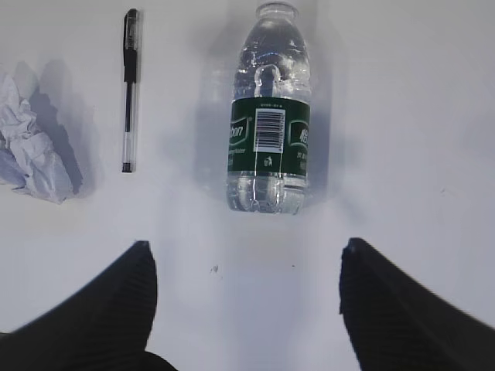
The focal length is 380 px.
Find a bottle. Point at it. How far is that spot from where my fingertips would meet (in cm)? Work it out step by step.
Where the fingertips would meet: pixel (245, 250), depth ≈ 12.1 cm
Bottle: pixel (267, 182), depth ≈ 26.3 cm
Forward = object depth - fingertip depth = 26.3 - 12.1 = 14.2 cm
Right of the fingertips ≈ 1.4 cm
Down from the fingertips ≈ -1.8 cm
Total distance = sqrt(forward^2 + right^2 + down^2) = sqrt(14.2^2 + 1.4^2 + (-1.8)^2) = 14.4 cm
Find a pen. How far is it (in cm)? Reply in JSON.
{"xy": [131, 17], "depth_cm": 35.0}
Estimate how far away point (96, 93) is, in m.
0.36
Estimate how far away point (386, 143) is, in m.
0.31
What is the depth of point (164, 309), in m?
0.33
